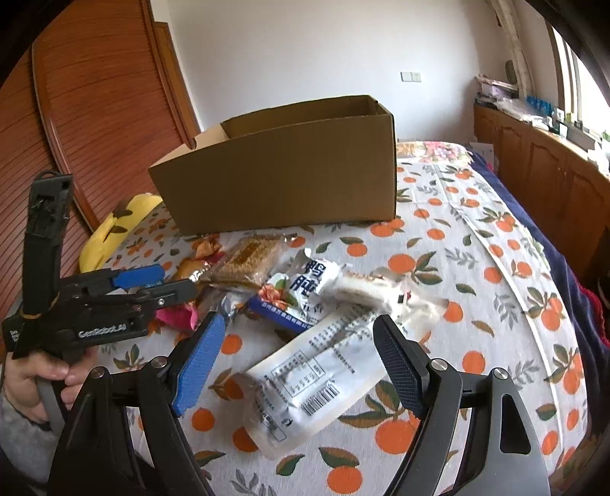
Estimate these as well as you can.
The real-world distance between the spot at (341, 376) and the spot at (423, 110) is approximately 83.0 inches.
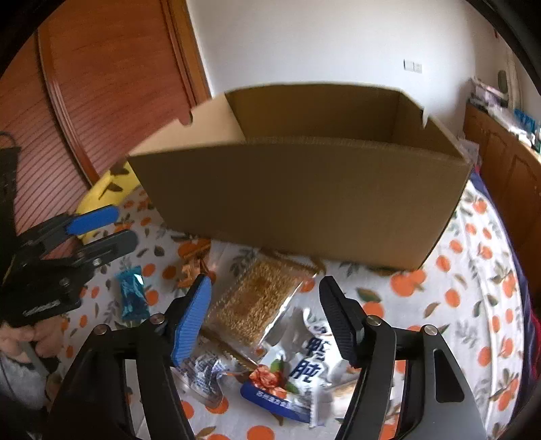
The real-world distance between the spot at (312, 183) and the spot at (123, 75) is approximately 36.7 inches.
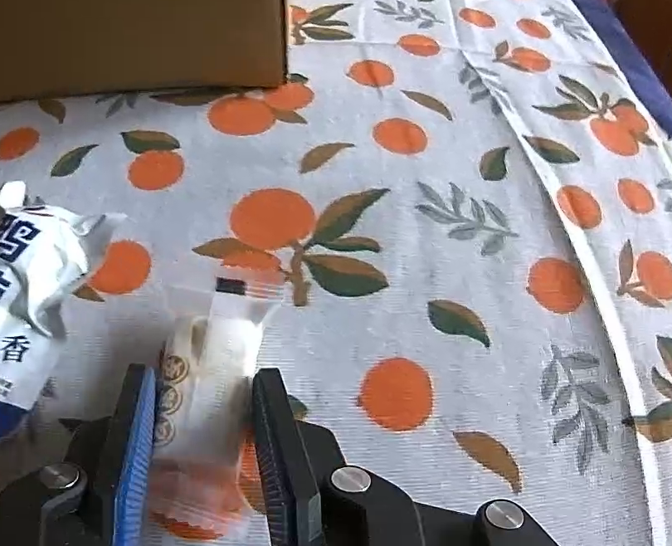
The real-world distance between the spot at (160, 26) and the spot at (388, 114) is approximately 3.7 inches.
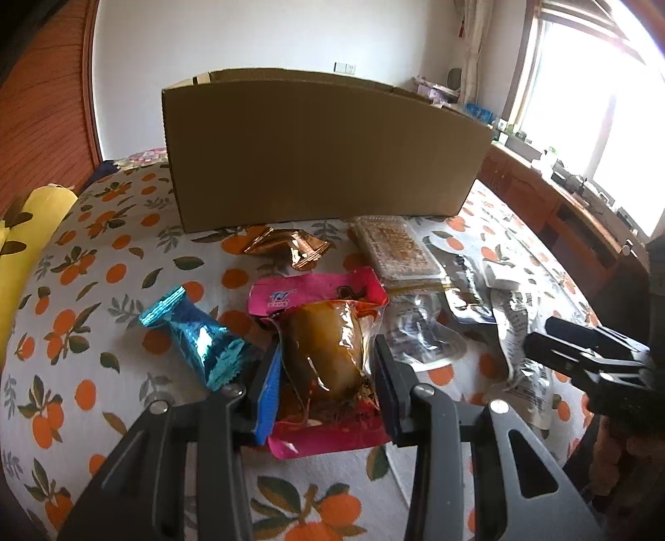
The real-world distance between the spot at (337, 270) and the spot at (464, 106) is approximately 83.1 inches.
